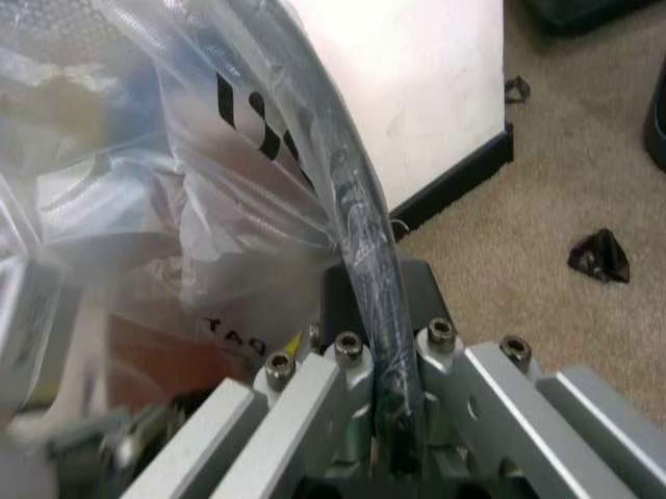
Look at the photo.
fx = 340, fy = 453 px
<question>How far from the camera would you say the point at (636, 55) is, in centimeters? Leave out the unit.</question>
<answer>58.8</answer>
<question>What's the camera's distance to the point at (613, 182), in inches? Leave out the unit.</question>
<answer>19.0</answer>
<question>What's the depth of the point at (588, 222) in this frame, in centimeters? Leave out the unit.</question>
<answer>46.8</answer>
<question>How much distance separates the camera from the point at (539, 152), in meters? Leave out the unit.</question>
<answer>0.561</answer>
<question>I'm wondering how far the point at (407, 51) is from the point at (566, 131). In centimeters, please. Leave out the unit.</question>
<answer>33.3</answer>
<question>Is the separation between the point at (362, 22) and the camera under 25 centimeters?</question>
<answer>no</answer>
